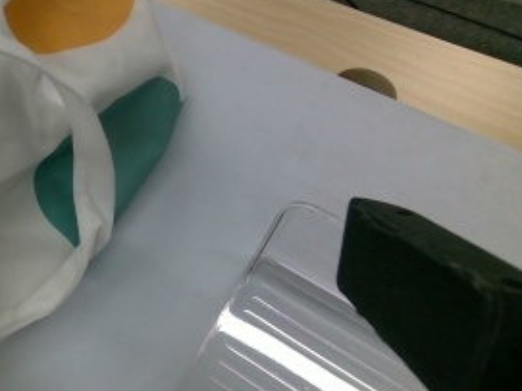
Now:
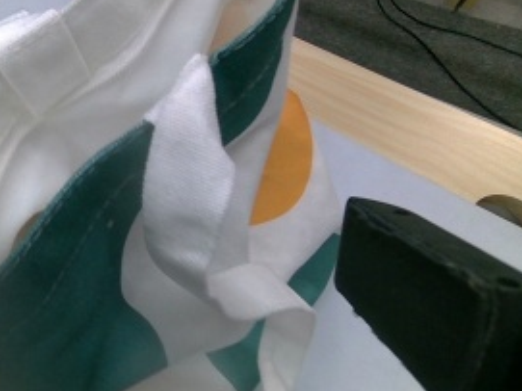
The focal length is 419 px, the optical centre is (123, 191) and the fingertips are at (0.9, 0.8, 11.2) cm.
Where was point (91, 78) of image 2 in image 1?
out of view
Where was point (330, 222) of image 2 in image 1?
[150, 59]
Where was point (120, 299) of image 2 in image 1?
out of view
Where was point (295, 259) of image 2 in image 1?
[100, 82]
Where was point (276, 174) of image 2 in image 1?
[91, 11]
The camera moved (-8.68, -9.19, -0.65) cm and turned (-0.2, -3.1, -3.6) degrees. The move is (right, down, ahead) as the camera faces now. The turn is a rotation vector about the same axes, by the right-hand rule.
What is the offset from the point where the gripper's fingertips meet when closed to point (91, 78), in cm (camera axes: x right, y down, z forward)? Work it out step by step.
Same point in image 1: out of view, so can't triangulate
Depth by eye ≈ 15.0 cm
Right of the camera = (x − centre x) × depth ÷ focal length = (91 − 123) × 15.0 ÷ 419 = -1.1 cm
Down from the camera = (y − centre y) × depth ÷ focal length = (78 − 191) × 15.0 ÷ 419 = -4.0 cm
From the fingertips = (right, down, depth) − fingertips = (-1.1, -4.0, 15.0) − (0.9, 0.8, 11.2) = (-2.0, -4.8, 3.8) cm
Would the fingertips close on that exact spot? no
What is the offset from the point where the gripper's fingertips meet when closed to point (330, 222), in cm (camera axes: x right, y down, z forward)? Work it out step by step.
Same point in image 1: (150, 59)
Lens distortion: small
Without the rotation = (150, 59) rotated by (0.2, 3.1, 3.6) degrees = (181, 59)
Disparity in y = 59 − 222 = -163 px
Pixels from centre = 59 − 191 = -132 px
Depth = (focal length × move down − pixels from centre × move ahead) ÷ disparity = (419 × (-9.19) − (-132) × (-0.65)) ÷ (-163) = (-3850.61 − 85.8) ÷ (-163) = -3936.41 ÷ (-163) = 24.1 cm
Right of the camera = (x − centre x) × depth ÷ focal length = (330 − 123) × 24.1 ÷ 419 = 11.9 cm
Down from the camera = (y − centre y) × depth ÷ focal length = (222 − 191) × 24.1 ÷ 419 = 1.8 cm
From the fingertips = (right, down, depth) − fingertips = (11.9, 1.8, 24.1) − (0.9, 0.8, 11.2) = (11.0, 1.0, 12.9) cm
Would the fingertips close on that exact spot? no
